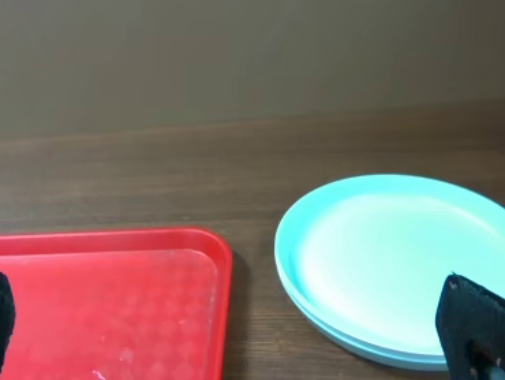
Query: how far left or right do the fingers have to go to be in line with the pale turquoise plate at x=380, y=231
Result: My estimate is 12.6 centimetres right.
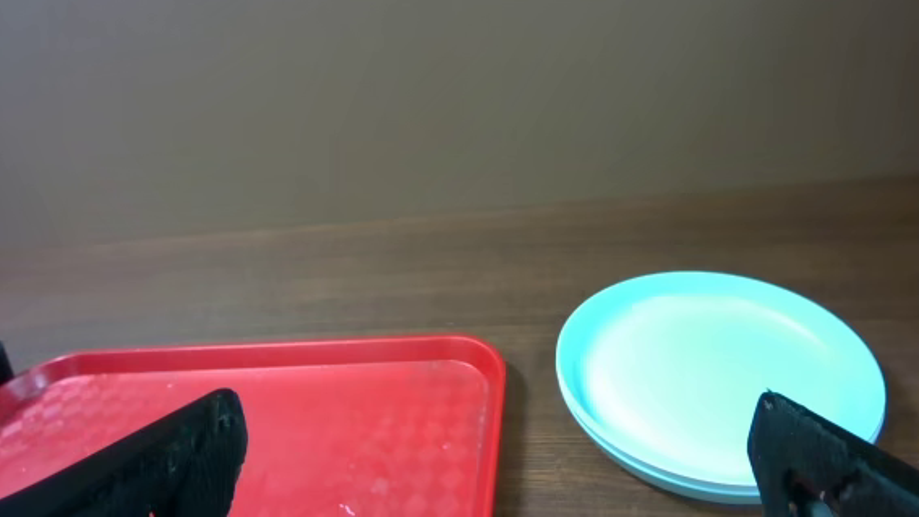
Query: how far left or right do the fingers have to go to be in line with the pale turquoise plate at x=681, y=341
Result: My estimate is 12.5 centimetres right.
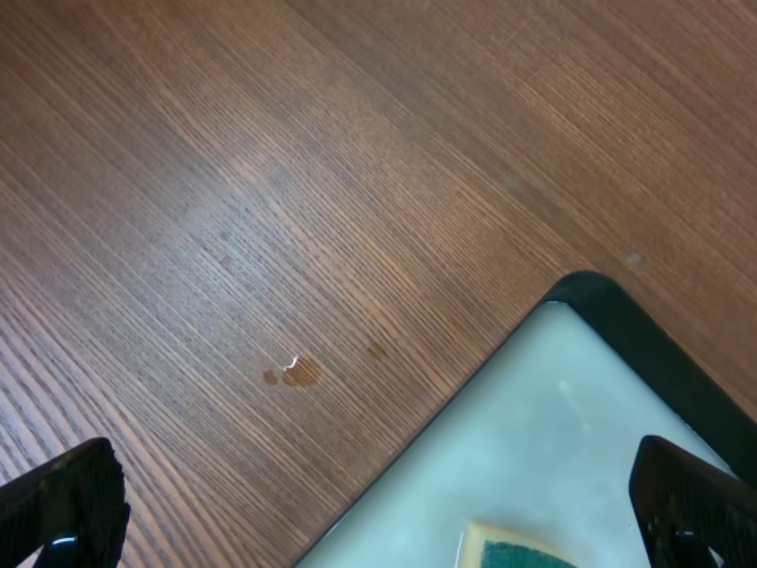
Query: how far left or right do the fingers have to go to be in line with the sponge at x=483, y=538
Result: My estimate is 5.2 centimetres right.
